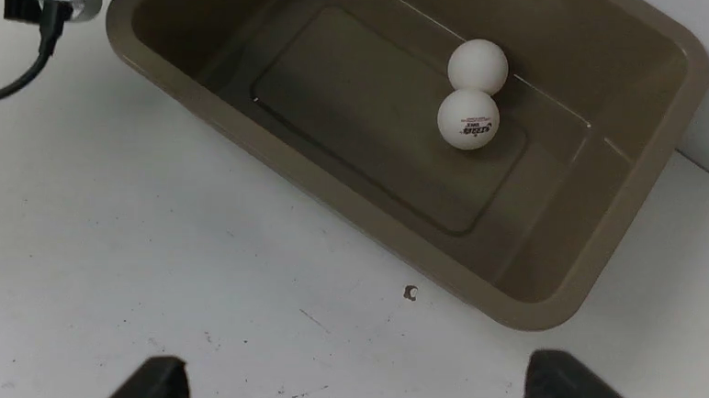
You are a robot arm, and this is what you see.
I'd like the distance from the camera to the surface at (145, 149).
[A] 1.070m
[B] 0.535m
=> B
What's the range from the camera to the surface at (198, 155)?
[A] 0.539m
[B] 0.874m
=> A
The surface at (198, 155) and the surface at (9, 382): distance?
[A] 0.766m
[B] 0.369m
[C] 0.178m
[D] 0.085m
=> C
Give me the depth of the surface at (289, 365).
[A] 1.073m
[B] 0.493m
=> B
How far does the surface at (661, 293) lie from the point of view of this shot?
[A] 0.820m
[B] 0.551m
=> B
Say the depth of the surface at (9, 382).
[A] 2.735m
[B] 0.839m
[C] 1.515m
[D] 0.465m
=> D
